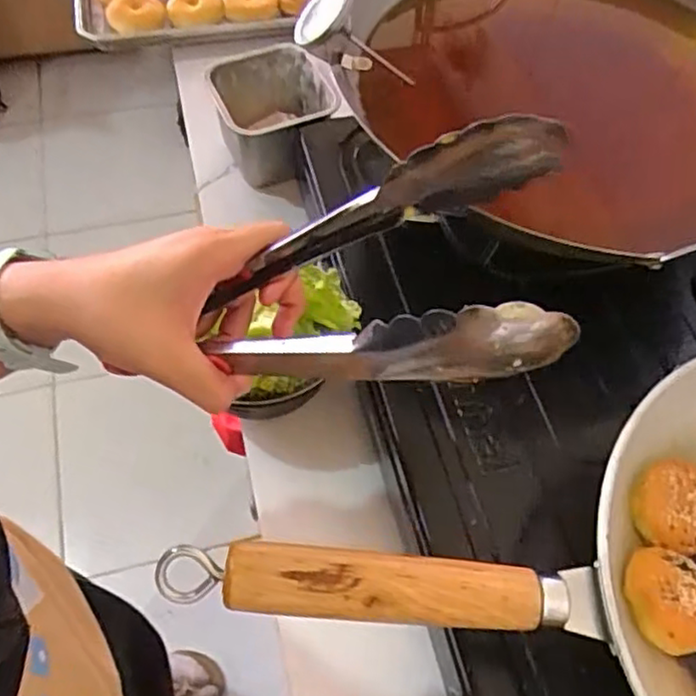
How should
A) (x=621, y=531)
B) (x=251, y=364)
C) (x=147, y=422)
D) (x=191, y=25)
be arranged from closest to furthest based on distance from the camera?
(x=251, y=364) < (x=621, y=531) < (x=191, y=25) < (x=147, y=422)

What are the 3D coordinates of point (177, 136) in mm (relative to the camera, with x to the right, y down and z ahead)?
(-453, -561, 1760)

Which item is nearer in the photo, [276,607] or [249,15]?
[276,607]

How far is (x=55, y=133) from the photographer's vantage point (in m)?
1.729

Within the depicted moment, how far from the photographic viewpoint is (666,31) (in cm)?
63.0

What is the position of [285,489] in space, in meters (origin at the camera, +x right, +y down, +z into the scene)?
(-0.054, 0.120, 0.582)

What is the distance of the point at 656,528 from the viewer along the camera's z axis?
410 millimetres

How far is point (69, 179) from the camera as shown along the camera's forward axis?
67.51 inches

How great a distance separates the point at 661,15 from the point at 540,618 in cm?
55.5

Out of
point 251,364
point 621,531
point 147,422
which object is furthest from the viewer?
point 147,422

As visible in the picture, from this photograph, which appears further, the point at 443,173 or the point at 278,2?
the point at 278,2

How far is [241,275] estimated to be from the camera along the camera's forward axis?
1.128ft

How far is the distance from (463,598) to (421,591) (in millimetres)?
21

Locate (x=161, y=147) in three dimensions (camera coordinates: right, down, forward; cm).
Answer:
(-49.0, -52.7, 174.5)

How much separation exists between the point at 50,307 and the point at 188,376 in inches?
2.82

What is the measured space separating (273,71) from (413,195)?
0.496m

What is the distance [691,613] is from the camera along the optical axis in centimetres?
37.9

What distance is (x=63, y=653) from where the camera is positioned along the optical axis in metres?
0.334

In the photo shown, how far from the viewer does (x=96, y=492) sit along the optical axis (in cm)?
152.4

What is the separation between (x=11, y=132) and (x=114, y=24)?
1.070 m

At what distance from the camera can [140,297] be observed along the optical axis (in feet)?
1.015

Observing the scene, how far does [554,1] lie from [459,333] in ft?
1.864

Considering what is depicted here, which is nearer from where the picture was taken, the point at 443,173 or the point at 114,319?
the point at 443,173
